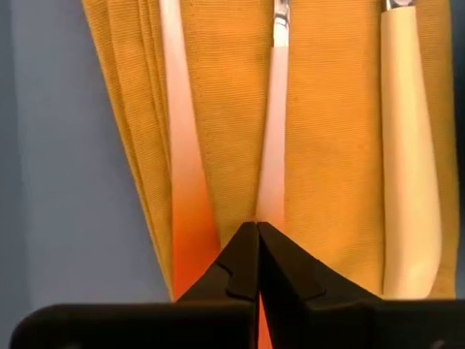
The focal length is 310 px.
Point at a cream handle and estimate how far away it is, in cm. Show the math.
Pixel: (411, 184)
Endpoints: (384, 152), (433, 151)
Apparent size = √((433 − 384)² + (152 − 151)²) = 49 px
Actual size ≈ 1.8 cm
Depth = focal length × actual size ÷ apparent size = 310 × 1.8 ÷ 49 = 11.4 cm
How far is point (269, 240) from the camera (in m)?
0.089
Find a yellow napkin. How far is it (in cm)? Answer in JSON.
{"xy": [333, 153], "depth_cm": 11.7}
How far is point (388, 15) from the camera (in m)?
0.109
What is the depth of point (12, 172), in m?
0.101
